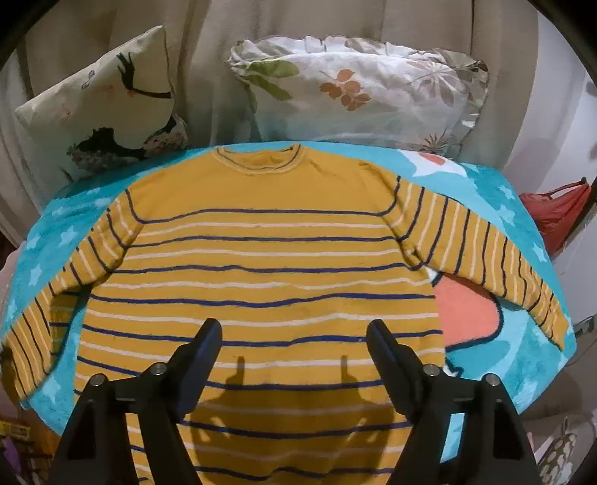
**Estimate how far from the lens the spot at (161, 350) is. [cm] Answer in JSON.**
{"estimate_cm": 17.4}

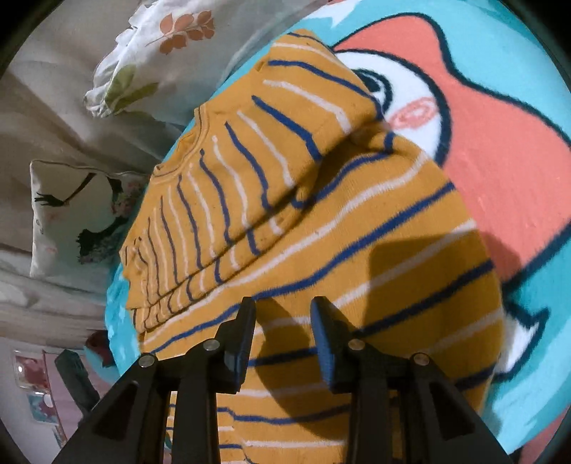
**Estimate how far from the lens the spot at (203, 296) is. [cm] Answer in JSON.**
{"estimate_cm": 17.7}

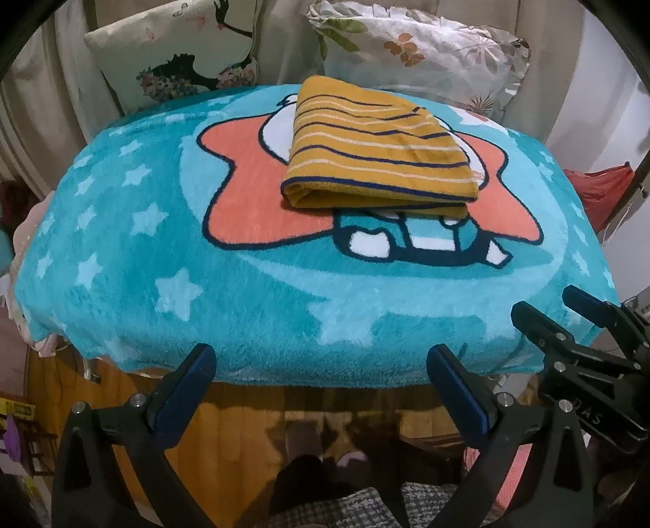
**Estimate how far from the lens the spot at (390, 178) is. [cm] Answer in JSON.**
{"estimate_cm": 22.0}

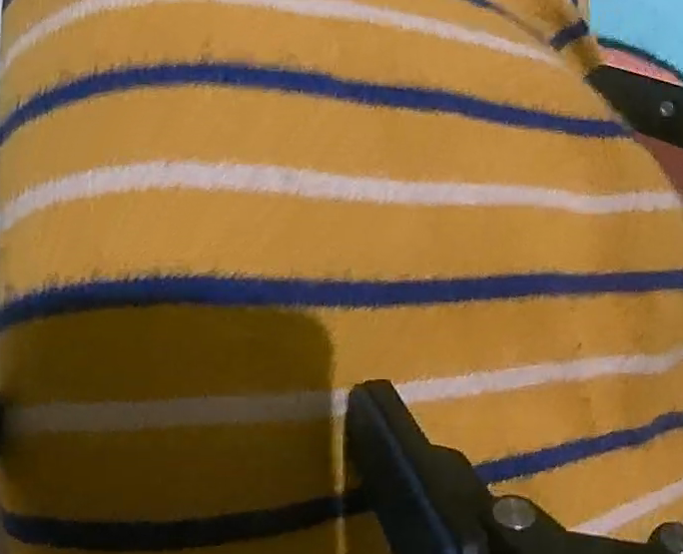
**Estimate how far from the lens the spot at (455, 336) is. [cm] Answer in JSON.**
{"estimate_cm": 13.1}

